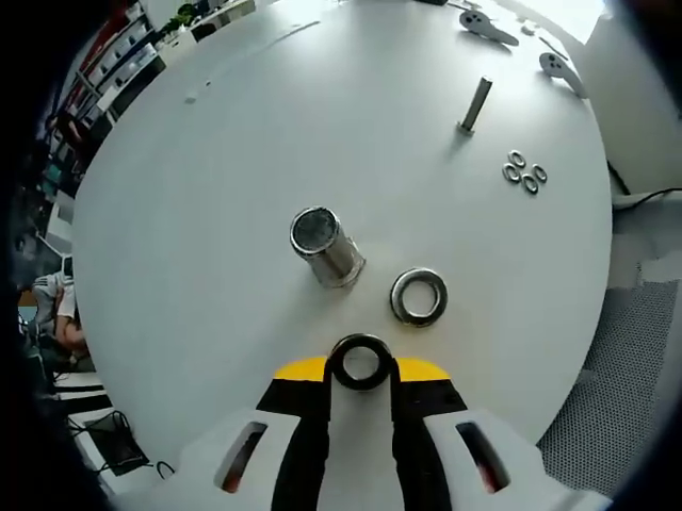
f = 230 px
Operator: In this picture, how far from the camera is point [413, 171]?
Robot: 14.8 centimeters
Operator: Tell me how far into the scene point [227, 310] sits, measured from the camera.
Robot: 13.5 centimeters
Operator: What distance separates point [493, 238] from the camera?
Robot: 13.5 centimeters
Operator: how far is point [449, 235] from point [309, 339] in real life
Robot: 10.9 centimeters
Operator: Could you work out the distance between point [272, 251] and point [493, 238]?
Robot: 15.0 centimeters
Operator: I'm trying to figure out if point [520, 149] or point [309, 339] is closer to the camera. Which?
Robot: Point [309, 339]
